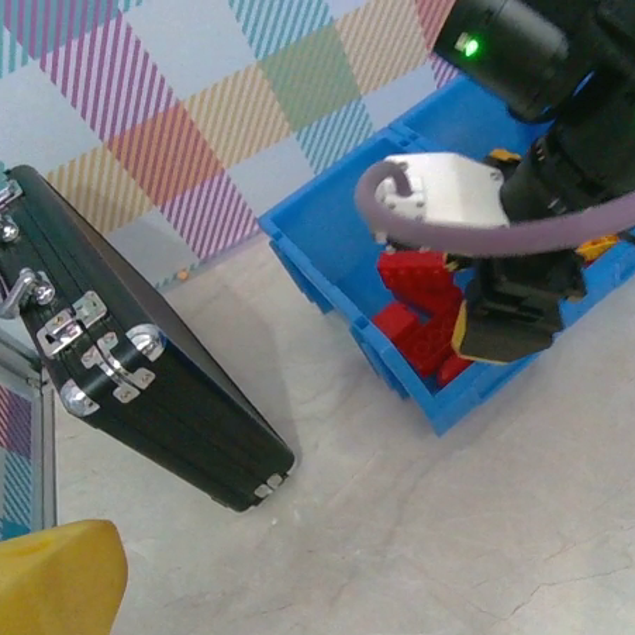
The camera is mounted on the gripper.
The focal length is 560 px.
> Is the black case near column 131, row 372 positioned to the left or right of the gripper in this frame?
Left
> What's the approach-axis offset to the black case from the fingertips?
7.8 inches
